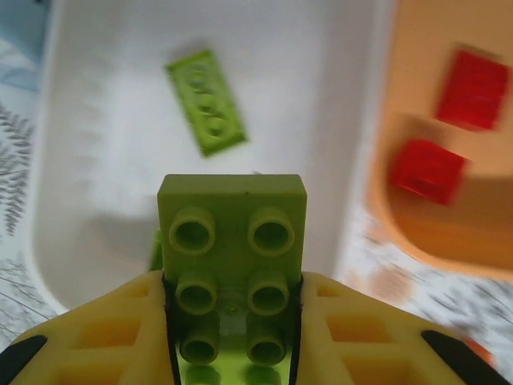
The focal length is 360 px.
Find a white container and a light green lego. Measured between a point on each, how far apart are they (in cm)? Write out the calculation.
White container: pixel (292, 15), depth: about 23.5 cm
Light green lego: pixel (232, 229), depth: about 7.8 cm
Offset across the image: about 11.8 cm
Depth offset = 23.5 - 7.8 = 15.7 cm
Distance = sqrt(offset across the image^2 + depth offset^2) = sqrt(11.8^2 + 15.7^2) = 19.6 cm
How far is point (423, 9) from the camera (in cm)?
23.7
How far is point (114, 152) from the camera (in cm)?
23.7
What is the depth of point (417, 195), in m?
0.236
